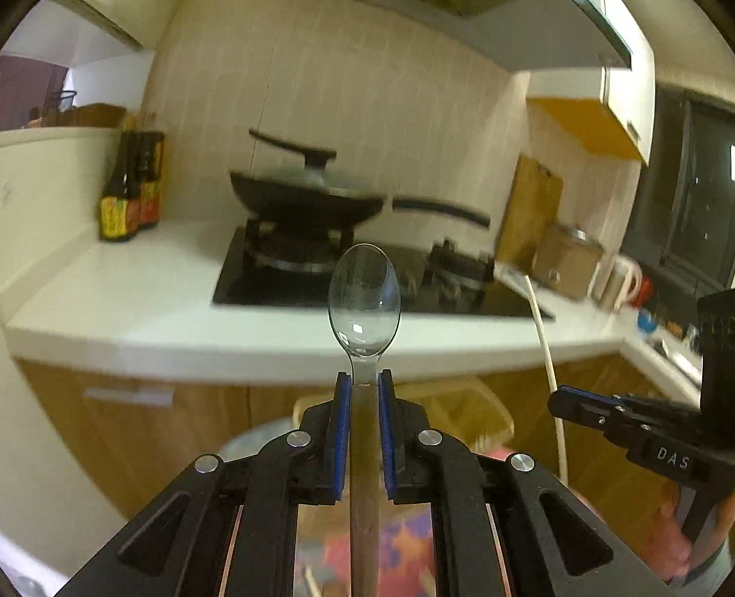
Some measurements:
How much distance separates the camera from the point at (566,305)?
796 millimeters.
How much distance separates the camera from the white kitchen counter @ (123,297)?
313 millimeters.
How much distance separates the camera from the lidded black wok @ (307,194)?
429 millimeters.
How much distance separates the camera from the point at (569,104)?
707 millimeters.
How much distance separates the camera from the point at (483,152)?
915 millimeters.
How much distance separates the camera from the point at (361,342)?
130 millimeters.
